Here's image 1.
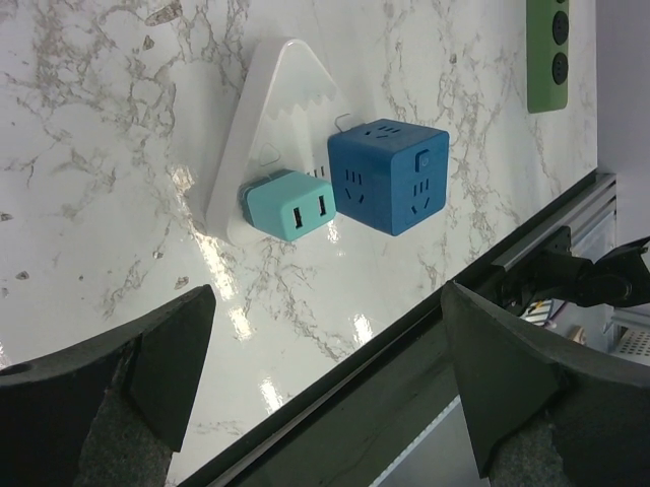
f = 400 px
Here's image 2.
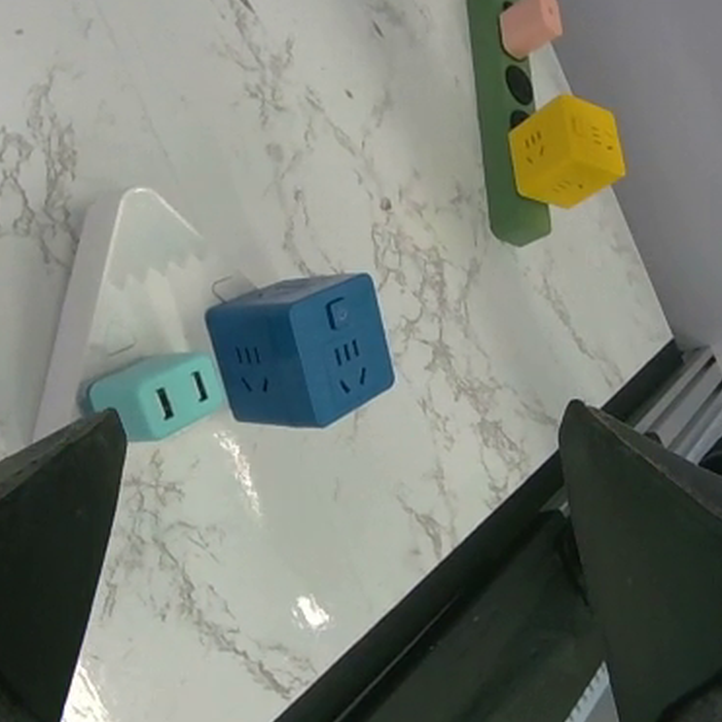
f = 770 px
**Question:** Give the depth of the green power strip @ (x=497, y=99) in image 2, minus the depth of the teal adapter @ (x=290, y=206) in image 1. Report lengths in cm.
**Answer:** 41.6

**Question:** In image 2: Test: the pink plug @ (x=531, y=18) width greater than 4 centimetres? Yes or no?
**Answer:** yes

